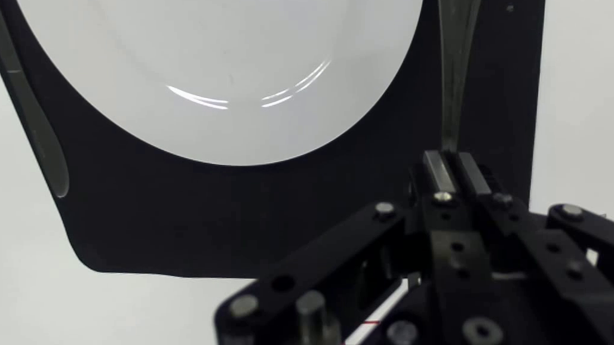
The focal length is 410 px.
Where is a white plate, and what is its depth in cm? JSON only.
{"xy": [231, 34], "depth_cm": 25.7}
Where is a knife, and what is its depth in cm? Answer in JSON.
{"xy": [29, 111], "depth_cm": 30.4}
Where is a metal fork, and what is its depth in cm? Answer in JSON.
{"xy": [459, 4], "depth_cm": 14.9}
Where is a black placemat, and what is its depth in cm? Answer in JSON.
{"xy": [231, 219], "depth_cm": 32.0}
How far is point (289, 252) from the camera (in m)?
0.326
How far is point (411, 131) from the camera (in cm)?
27.5
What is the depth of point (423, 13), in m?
0.245
